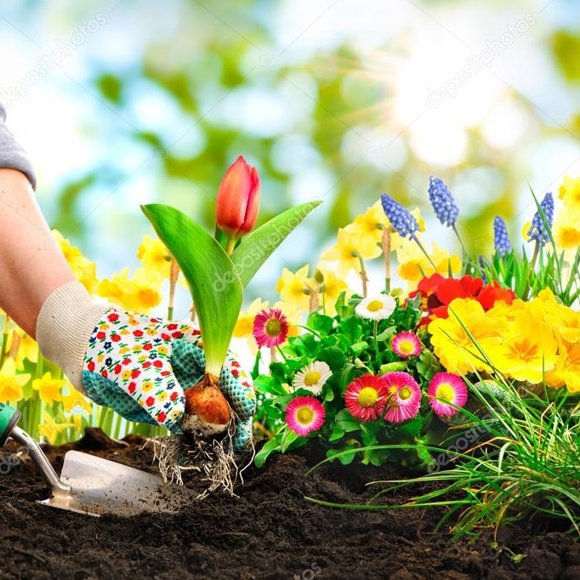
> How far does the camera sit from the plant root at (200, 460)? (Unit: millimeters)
892 mm.
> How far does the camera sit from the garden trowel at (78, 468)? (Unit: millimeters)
933 mm.
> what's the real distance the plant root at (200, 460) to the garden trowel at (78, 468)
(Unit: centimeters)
10.2 cm.
